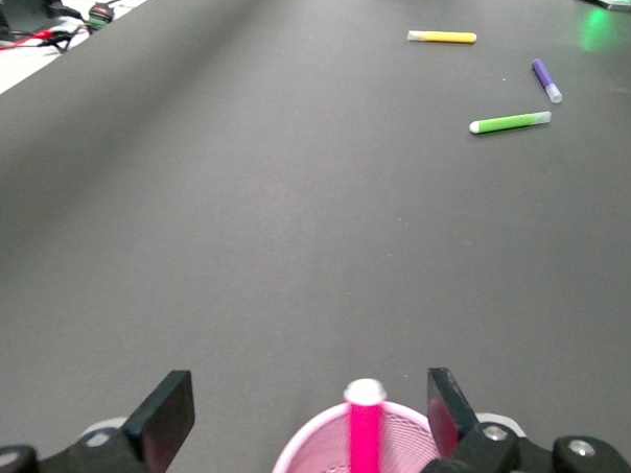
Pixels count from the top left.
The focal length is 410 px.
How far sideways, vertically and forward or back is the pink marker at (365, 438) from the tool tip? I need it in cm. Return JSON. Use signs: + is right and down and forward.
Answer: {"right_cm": 2.3, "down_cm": 2.9, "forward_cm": 1.9}
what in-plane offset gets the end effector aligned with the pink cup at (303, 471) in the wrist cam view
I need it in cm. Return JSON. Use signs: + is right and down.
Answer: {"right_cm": -0.9, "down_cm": 7.2}
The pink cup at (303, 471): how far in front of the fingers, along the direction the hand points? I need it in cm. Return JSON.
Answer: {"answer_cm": 5.8}
